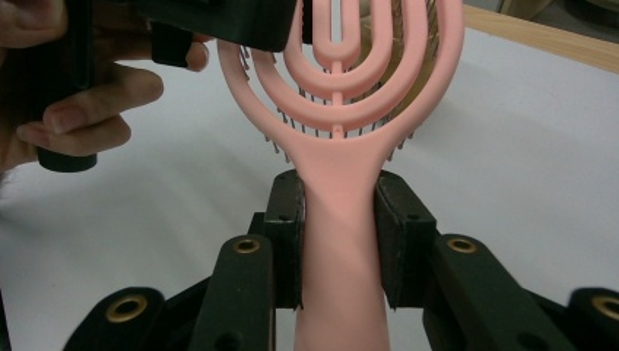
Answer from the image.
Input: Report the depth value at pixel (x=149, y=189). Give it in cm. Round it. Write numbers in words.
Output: twenty-seven centimetres
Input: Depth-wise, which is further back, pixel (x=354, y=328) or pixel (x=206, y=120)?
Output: pixel (x=206, y=120)
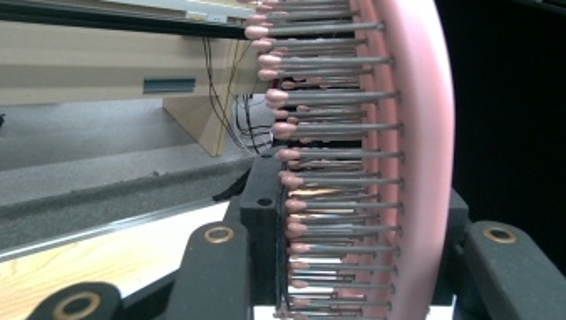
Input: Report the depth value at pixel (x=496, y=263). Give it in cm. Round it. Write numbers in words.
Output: six centimetres
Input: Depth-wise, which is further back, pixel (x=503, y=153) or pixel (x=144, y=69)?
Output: pixel (x=144, y=69)
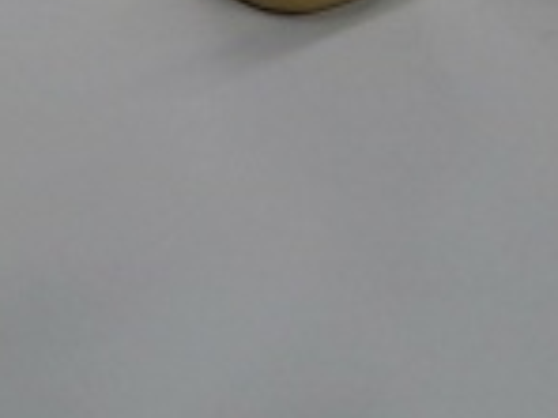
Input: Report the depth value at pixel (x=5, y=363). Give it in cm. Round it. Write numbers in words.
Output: eighteen centimetres
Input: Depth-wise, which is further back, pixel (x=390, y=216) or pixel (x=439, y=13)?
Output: pixel (x=439, y=13)
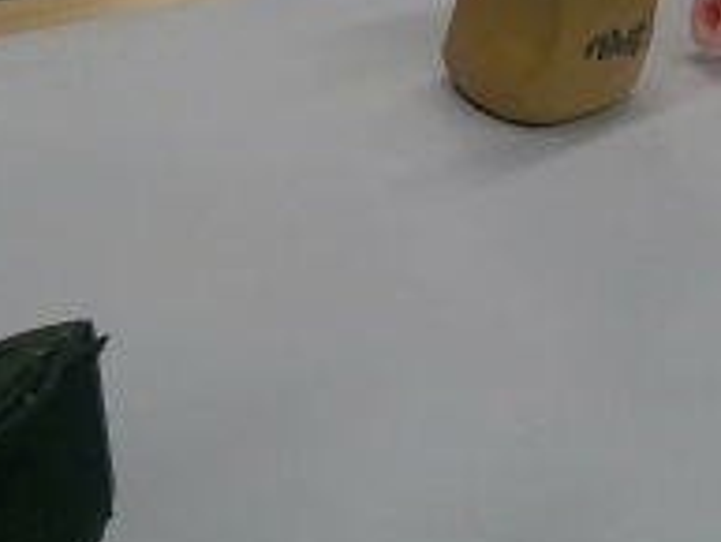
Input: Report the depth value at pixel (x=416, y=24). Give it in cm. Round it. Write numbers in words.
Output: forty centimetres
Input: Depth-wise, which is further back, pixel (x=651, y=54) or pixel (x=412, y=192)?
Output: pixel (x=651, y=54)
